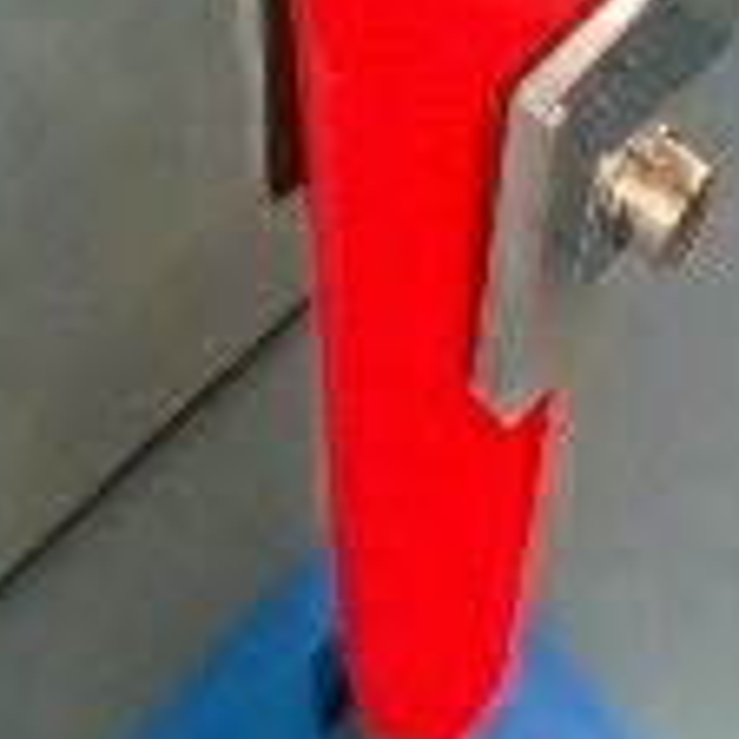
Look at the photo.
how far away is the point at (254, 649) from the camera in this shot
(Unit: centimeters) Close to 31.8 centimeters.
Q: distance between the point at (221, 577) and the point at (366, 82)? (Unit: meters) My estimate is 0.279 meters.
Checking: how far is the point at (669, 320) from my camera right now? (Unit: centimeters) Depth: 43.5 centimeters.
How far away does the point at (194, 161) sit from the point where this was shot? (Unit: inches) Roughly 16.2 inches.
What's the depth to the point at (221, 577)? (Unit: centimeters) It's about 38.5 centimeters away.
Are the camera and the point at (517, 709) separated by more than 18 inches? no
